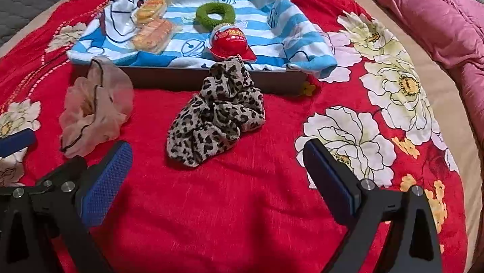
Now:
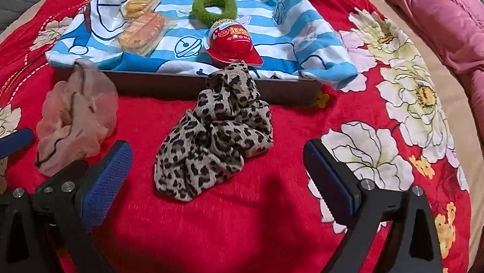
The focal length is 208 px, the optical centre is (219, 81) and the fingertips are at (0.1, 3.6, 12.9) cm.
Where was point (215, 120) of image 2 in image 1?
[217, 100]
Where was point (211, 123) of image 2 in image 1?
[213, 102]
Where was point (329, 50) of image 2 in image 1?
[312, 46]
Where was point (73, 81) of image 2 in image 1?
[91, 77]
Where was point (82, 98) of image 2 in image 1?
[103, 89]
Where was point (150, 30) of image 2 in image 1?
[160, 33]
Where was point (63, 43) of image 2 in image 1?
[81, 44]
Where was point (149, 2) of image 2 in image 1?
[157, 9]
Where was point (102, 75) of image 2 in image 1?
[119, 70]
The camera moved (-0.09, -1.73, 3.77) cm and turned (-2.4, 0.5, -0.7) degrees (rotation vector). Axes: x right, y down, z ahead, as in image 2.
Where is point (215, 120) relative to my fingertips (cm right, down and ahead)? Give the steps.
Match in image 1: (217, 100)
Lens distortion: small
With the camera's turn undone = (217, 100) rotated by (2.4, -0.5, 0.7) degrees = (215, 91)
Parallax in y = 91 - 120 = -29 px
Pixels from centre = 91 - 81 = 10 px
Depth = (focal length * move down - pixels from centre * move ahead) / parallax = (208 * (-1.73) - 10 * 3.77) / (-29) = (-359.84 - 37.7) / (-29) = -397.54 / (-29) = 13.7 cm
Right of the camera = (x - centre x) * depth / focal length = (215 - 219) * 13.7 / 208 = -0.3 cm
Down from the camera = (y - centre y) * depth / focal length = (120 - 81) * 13.7 / 208 = 2.6 cm
From the fingertips = (right, down, depth) - fingertips = (-0.3, 2.6, 13.7) - (0.1, 3.6, 12.9) = (-0.4, -1.0, 0.8) cm
Would closing now pinch that exact spot? maybe
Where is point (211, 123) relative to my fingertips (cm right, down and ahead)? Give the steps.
Match in image 1: (213, 102)
Lens distortion: small
With the camera's turn undone = (213, 102) rotated by (2.4, -0.5, 0.7) degrees = (211, 93)
Parallax in y = 93 - 123 = -30 px
Pixels from centre = 93 - 81 = 12 px
Depth = (focal length * move down - pixels from centre * move ahead) / parallax = (208 * (-1.73) - 12 * 3.77) / (-30) = (-359.84 - 45.24) / (-30) = -405.08 / (-30) = 13.5 cm
Right of the camera = (x - centre x) * depth / focal length = (211 - 219) * 13.5 / 208 = -0.5 cm
Down from the camera = (y - centre y) * depth / focal length = (123 - 81) * 13.5 / 208 = 2.7 cm
From the fingertips = (right, down, depth) - fingertips = (-0.5, 2.7, 13.5) - (0.1, 3.6, 12.9) = (-0.6, -0.9, 0.6) cm
Would closing now pinch that exact spot? maybe
